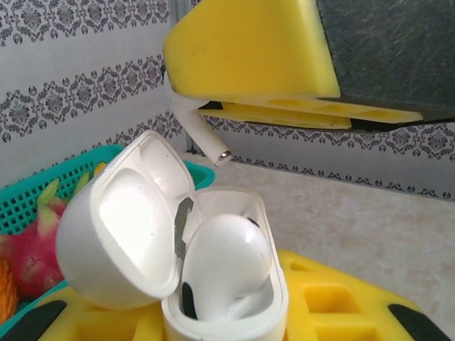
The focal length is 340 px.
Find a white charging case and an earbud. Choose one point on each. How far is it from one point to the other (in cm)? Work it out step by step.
White charging case: at (128, 226), depth ≈ 6.0 cm
Earbud: at (228, 256), depth ≈ 6.0 cm
Offset across the image ≈ 1.8 cm
Depth offset = 6.0 − 6.0 = 0.0 cm
Straight-line distance = √(offset across the image² + depth offset²) = √(1.8² + 0.0²) = 1.8 cm
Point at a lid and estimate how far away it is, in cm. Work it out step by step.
Position in the image: (141, 203)
Edge pixels: (108, 165), (183, 256)
Size in pixels = √((183 − 108)² + (256 − 165)²) = 118 px
True size ≈ 2.3 cm
Distance = focal length × true size ÷ size in pixels = 340 × 2.3 ÷ 118 = 6.6 cm
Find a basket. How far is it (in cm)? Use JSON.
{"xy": [6, 212], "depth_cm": 49.2}
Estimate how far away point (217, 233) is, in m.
0.062
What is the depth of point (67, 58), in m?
0.573
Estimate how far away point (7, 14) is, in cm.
48.4
